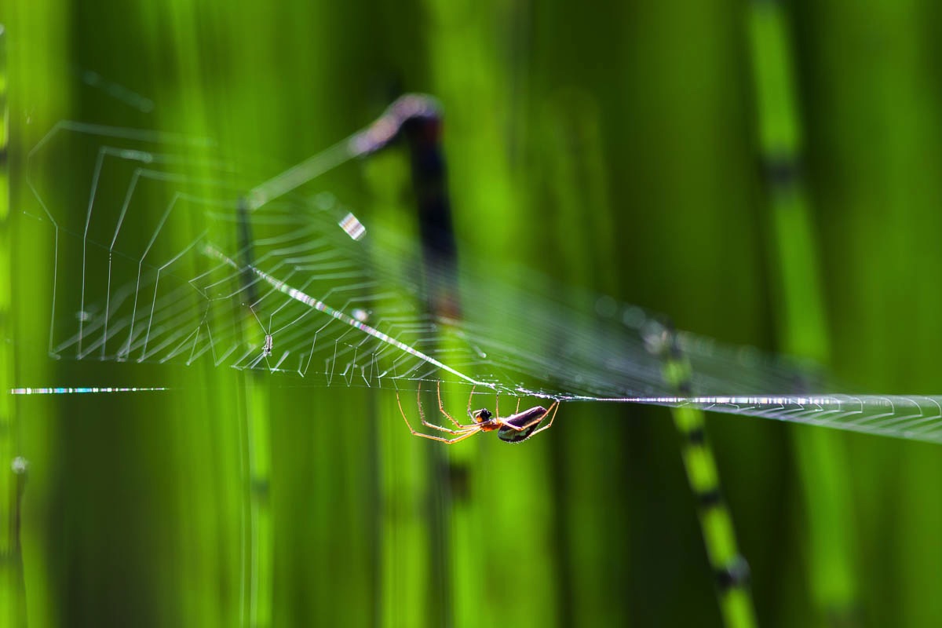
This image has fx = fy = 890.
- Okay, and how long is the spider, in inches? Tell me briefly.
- I'd guess 0.7in.
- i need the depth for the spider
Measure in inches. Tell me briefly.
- I'd estimate 4.3in.
